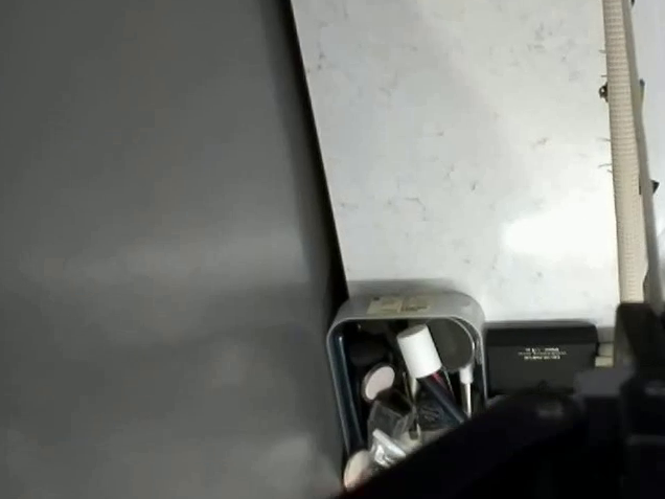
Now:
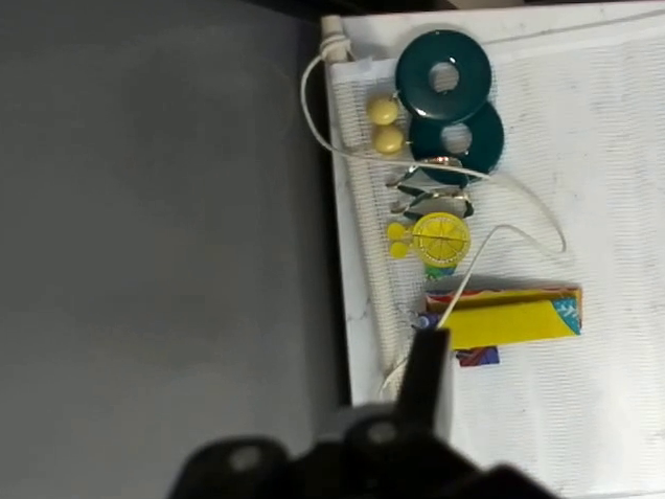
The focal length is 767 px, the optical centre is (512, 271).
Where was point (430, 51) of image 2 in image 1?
out of view
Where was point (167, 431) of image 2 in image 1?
[203, 135]
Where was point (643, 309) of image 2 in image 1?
[521, 49]
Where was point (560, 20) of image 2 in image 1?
out of view
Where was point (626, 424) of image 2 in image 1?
[515, 135]
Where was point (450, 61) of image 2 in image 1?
out of view
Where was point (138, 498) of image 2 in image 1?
[196, 173]
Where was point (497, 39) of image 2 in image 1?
out of view
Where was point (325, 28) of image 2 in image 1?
out of view
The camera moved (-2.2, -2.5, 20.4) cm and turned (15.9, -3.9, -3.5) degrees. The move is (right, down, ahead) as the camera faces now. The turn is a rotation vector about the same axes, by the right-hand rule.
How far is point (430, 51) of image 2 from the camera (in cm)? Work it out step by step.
In image 1: out of view, so can't triangulate
Estimated depth ≈ 45.0 cm
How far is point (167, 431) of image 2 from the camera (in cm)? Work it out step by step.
In image 1: (203, 135)
Lens distortion: small
Without the rotation = (203, 135) rotated by (-15.9, 3.9, 3.5) degrees = (268, 334)
Parallax in x = 268 - 167 = 101 px
Pixels from centre = 268 - 512 = -244 px
Depth = (focal length × move right - pixels from centre × move ahead) / parallax = (767 × (-2.2) - (-244) × 20.4) / 101 = (-1687.4 - (-4977.6)) / 101 = 3290.2 / 101 = 32.6 cm
